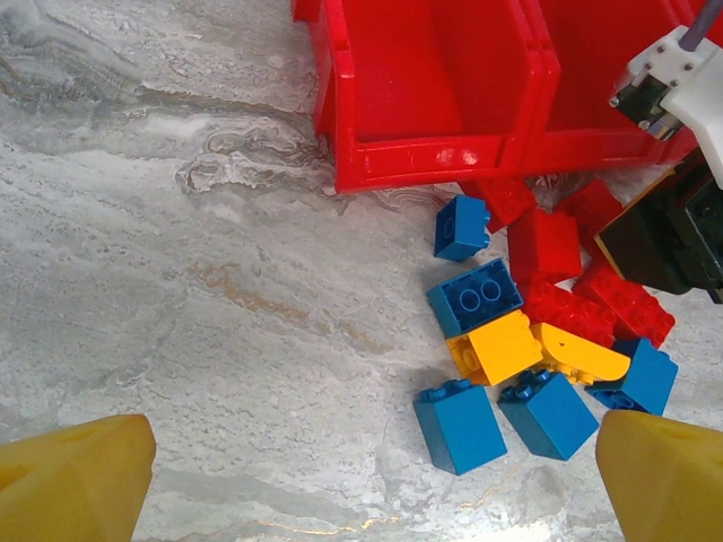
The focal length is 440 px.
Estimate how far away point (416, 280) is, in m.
0.282
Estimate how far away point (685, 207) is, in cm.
20.4
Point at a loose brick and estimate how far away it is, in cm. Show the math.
Position in the image: (507, 339)
Edge pixels: (457, 367), (533, 336)
Size in pixels = √((533 − 457)² + (367 − 336)²) = 82 px
True size ≈ 4.9 cm
Depth = focal length × true size / size in pixels = 440 × 4.9 / 82 = 26.3 cm
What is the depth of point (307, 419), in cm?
24.4
